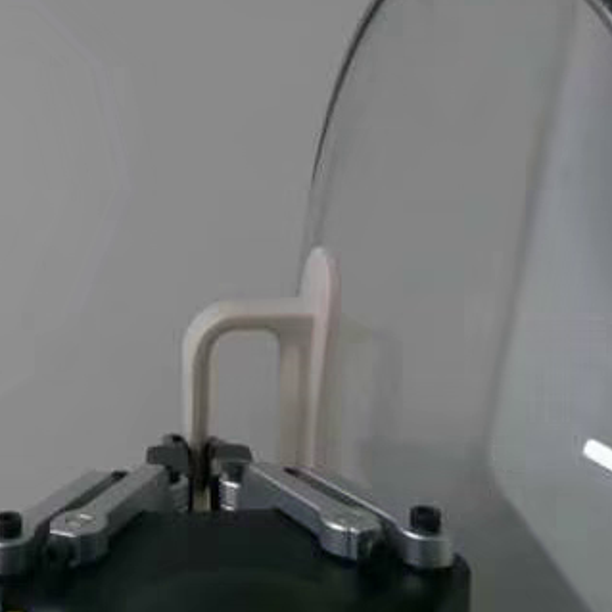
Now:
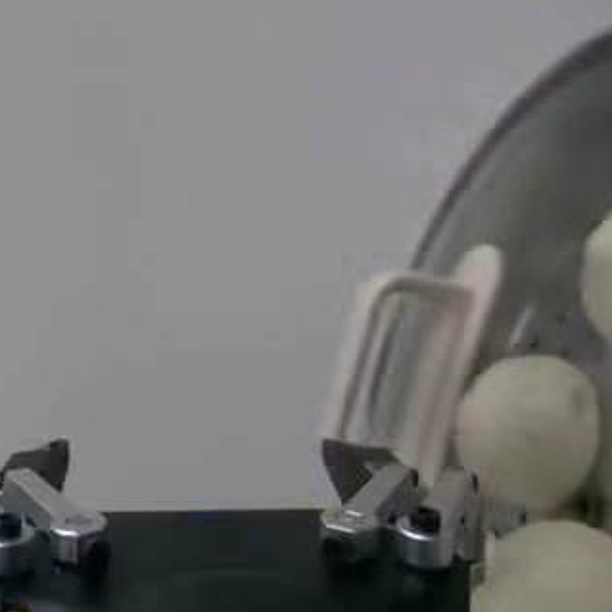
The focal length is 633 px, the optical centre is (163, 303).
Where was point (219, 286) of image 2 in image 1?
out of view
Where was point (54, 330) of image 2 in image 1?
out of view
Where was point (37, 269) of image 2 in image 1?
out of view
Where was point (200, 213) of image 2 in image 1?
out of view
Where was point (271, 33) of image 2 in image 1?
out of view
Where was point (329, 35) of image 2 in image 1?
out of view
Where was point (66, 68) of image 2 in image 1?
out of view
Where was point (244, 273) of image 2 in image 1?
out of view
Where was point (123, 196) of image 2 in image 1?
out of view
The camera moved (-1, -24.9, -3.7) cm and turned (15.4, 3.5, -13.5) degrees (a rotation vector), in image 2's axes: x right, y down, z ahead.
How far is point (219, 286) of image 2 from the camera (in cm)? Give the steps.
In image 1: out of view, so can't triangulate
Estimated depth ≈ 55.4 cm
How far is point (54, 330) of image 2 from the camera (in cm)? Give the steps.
In image 1: out of view, so can't triangulate
Estimated depth ≈ 55.6 cm
